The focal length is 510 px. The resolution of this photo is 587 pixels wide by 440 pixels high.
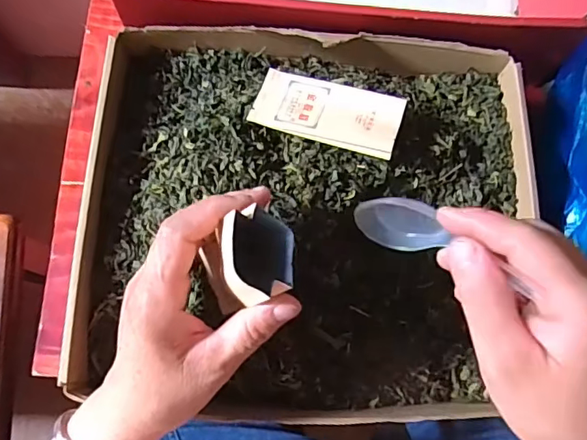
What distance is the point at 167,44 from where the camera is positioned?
1.388 ft

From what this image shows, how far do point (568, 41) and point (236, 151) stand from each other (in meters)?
0.312

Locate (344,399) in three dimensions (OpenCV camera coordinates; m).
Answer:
(0.035, 0.125, 0.355)

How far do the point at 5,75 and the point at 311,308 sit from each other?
1.084 m

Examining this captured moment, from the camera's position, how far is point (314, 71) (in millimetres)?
422

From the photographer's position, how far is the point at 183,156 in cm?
37.6

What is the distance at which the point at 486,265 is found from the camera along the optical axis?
0.239 metres

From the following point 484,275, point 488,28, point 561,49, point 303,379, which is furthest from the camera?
point 561,49

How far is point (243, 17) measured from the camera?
0.402 m

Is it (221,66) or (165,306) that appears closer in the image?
(165,306)

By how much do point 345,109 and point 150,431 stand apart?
0.254 meters

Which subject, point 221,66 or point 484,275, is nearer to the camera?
point 484,275

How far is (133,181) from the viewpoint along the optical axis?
382 mm

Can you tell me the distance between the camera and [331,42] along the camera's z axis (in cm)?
39.7

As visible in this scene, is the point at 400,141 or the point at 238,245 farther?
the point at 400,141

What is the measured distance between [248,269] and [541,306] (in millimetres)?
134

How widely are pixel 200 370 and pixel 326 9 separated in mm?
291

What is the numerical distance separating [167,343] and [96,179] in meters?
0.158

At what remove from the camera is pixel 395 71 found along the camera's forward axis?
44.4 centimetres

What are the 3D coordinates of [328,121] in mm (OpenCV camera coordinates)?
(26, -73, 379)

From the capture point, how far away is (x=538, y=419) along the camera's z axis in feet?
0.750

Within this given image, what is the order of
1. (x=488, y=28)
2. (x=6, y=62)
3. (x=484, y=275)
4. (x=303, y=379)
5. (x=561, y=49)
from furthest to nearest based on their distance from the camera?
(x=6, y=62) → (x=561, y=49) → (x=488, y=28) → (x=303, y=379) → (x=484, y=275)

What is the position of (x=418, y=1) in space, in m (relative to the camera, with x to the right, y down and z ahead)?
(0.126, -0.221, 0.515)
